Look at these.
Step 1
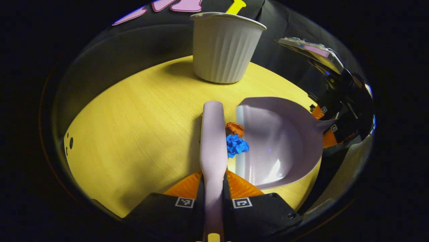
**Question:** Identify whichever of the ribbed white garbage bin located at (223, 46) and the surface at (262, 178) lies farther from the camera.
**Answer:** the ribbed white garbage bin located at (223, 46)

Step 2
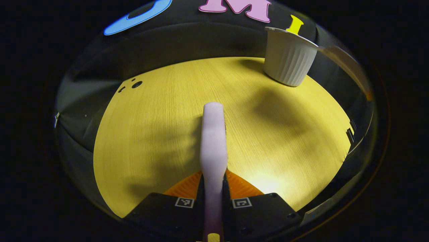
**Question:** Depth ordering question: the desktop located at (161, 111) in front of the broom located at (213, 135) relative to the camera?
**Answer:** nope

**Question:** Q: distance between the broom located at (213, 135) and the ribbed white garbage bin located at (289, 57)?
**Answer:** 35.5 centimetres

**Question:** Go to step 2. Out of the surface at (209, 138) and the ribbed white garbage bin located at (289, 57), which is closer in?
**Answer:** the surface at (209, 138)

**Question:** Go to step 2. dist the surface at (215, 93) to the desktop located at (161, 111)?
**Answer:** 15.1 centimetres

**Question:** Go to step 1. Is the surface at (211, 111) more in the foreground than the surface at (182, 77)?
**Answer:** yep

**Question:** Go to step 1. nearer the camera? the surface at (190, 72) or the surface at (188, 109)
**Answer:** the surface at (188, 109)

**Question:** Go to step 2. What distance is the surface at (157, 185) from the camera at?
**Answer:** 14.2 centimetres

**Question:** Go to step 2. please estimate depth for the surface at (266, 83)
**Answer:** 30.0 centimetres

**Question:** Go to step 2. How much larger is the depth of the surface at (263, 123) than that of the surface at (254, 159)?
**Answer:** 4.3 centimetres

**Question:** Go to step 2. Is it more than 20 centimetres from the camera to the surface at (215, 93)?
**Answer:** yep

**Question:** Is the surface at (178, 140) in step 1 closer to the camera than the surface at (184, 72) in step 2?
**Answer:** yep

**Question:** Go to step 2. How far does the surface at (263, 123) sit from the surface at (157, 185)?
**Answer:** 25.3 centimetres

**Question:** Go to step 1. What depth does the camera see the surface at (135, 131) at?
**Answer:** 16.9 centimetres

